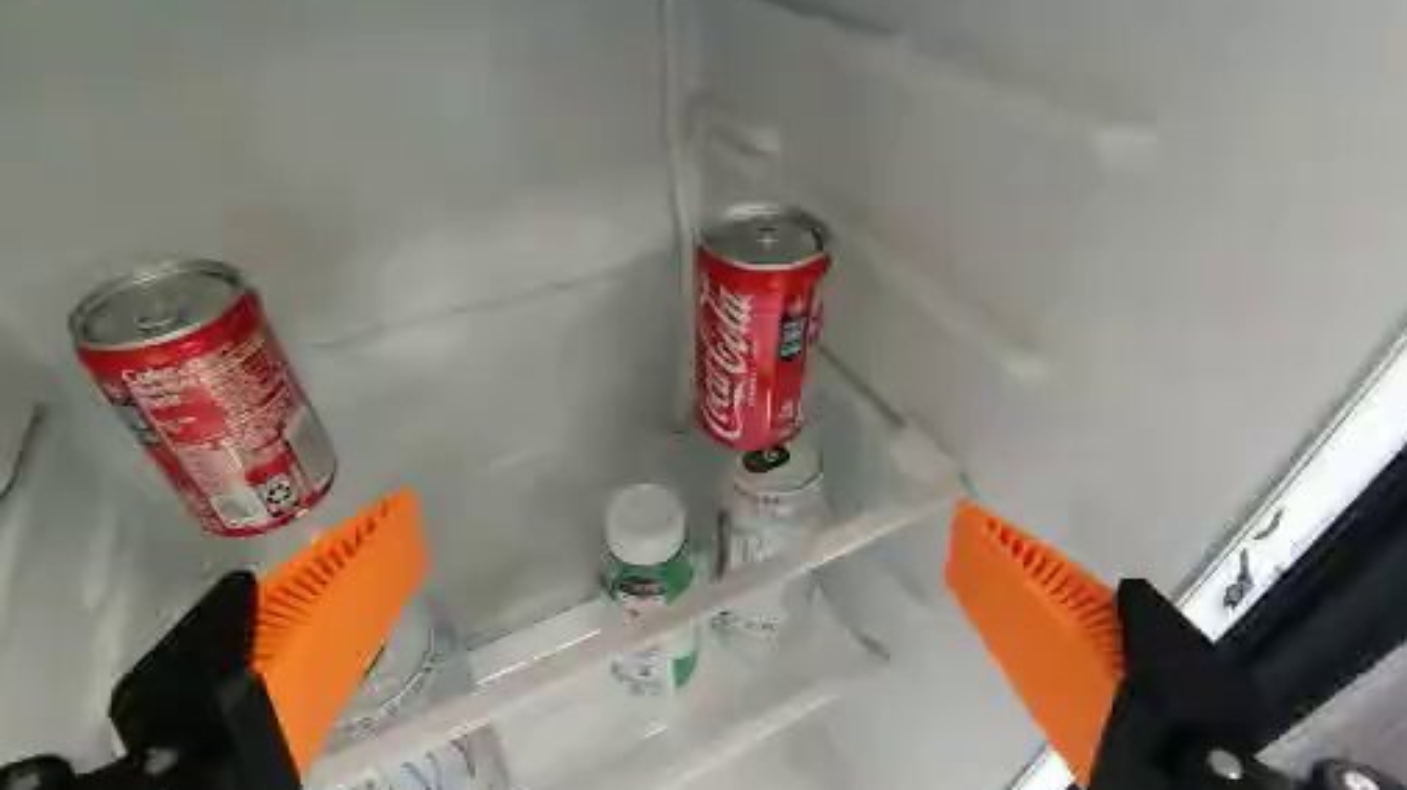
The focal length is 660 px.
Does moving the red can near <176, 340> a short way to the left in the image take it farther from the silver can near <774, 499>? -> yes
Taking the top-left corner as the origin, which would have the minimum y pixel coordinate, the red can near <176, 340> or the silver can near <774, 499>? -> the red can
In a y-up frame laid over the photo, is the y component of the offset vector from the red can near <176, 340> toward the silver can near <774, 499> positive or negative? -> negative
Which side of the red can near <176, 340>, right or left from the camera's view, can a gripper come in from sideways with no risk of bumping the silver can near <774, 499>? -> left
